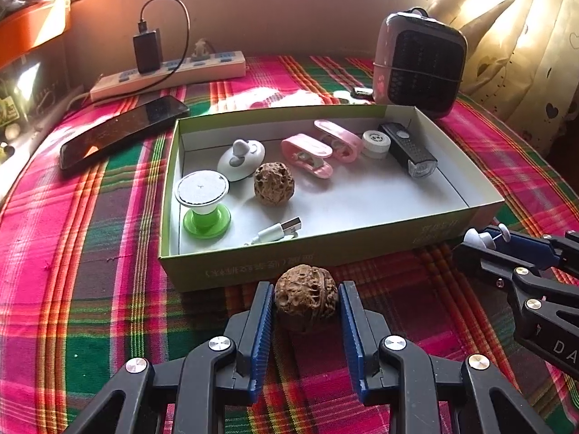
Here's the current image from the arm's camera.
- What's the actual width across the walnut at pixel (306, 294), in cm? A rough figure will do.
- 3 centimeters.
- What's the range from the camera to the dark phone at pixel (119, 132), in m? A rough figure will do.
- 0.25 meters.
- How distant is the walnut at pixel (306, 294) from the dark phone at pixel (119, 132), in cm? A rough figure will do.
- 28 centimeters.
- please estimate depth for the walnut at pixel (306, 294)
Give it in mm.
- 107 millimeters.
